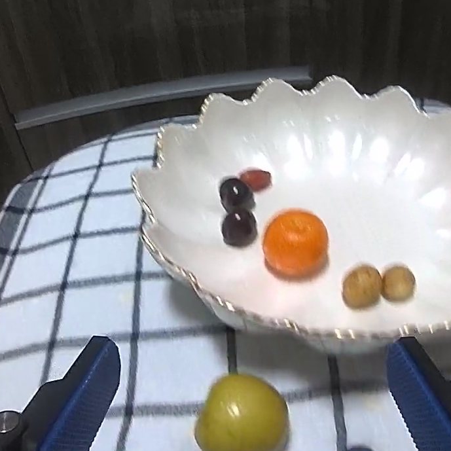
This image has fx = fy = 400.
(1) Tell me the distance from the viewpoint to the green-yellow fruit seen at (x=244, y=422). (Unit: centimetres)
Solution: 16.8
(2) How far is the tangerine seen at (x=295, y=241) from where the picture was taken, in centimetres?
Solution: 25.7
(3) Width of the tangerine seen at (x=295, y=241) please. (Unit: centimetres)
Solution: 4.3
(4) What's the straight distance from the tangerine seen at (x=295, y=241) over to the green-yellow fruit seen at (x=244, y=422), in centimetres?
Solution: 12.4
